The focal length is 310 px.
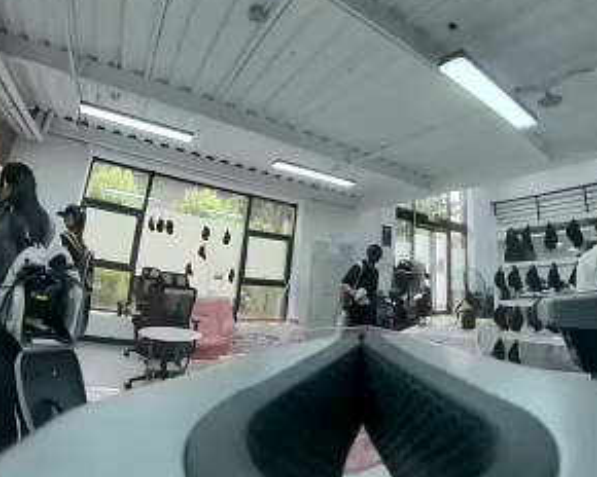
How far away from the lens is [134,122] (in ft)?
9.550

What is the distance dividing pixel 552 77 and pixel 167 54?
3275 mm

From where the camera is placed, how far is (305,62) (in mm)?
2256

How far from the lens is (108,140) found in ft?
13.585

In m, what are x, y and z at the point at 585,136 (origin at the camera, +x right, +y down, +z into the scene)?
(3.281, -1.098, 2.504)

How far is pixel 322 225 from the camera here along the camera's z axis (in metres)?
5.467

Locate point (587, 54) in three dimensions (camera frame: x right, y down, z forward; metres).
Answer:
(2.110, -1.332, 1.420)

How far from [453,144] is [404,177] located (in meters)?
1.087

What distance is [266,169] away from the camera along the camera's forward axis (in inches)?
200.35

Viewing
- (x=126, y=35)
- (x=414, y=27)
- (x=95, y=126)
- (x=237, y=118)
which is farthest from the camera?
(x=95, y=126)

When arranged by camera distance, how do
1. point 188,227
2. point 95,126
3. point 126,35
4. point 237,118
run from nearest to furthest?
point 126,35, point 237,118, point 95,126, point 188,227

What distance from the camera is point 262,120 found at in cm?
329.2

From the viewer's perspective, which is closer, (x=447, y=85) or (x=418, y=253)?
(x=447, y=85)

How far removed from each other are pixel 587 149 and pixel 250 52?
376.3 cm

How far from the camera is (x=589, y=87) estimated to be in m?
1.739

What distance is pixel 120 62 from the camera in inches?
97.88

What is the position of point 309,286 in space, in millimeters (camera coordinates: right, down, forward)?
(173, 792, 5116)

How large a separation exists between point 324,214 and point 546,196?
5.111m

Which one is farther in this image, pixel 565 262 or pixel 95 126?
pixel 95 126

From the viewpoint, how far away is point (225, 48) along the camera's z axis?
220.5 centimetres

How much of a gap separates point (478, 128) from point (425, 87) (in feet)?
3.272

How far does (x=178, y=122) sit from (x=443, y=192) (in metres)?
3.847

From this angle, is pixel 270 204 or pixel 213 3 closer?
pixel 213 3
